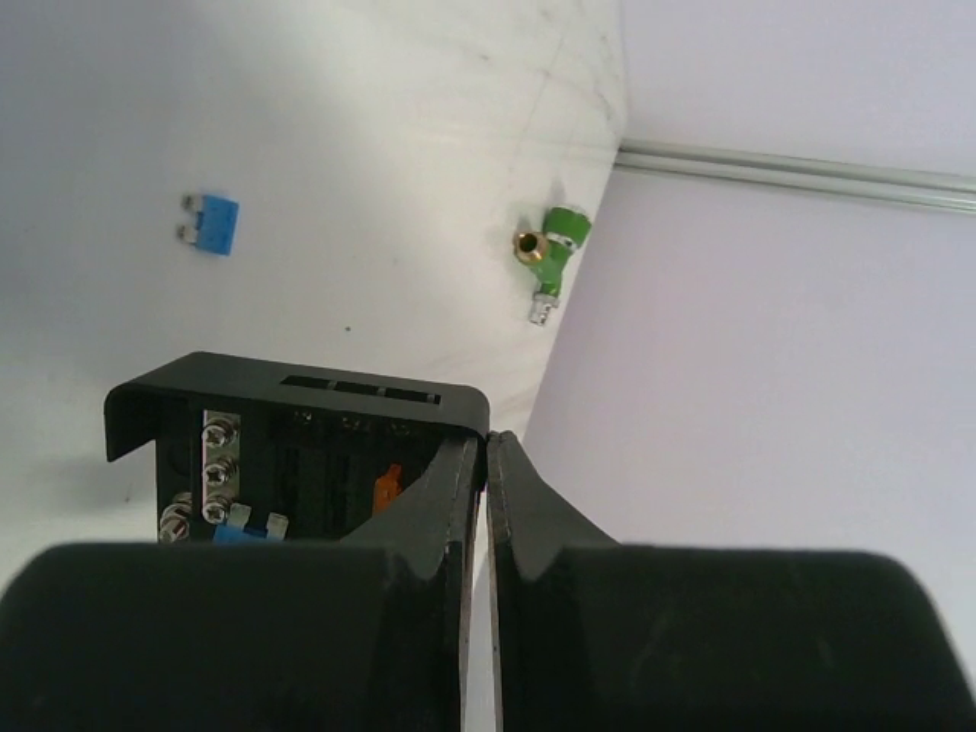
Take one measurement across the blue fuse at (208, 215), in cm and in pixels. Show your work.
True size: about 1.8 cm
Opposite edges: (203, 250), (212, 196)
Apparent size = sqrt((212 - 203)^2 + (250 - 196)^2) = 55 px
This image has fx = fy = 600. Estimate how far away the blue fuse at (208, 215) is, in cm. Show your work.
Depth = focal length * true size / apparent size = 600 * 1.8 / 55 = 19.6 cm
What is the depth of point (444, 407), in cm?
14.5
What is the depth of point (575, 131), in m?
0.542
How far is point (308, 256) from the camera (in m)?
0.254
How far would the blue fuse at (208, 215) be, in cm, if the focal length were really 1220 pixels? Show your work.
Depth = focal length * true size / apparent size = 1220 * 1.8 / 55 = 39.9 cm
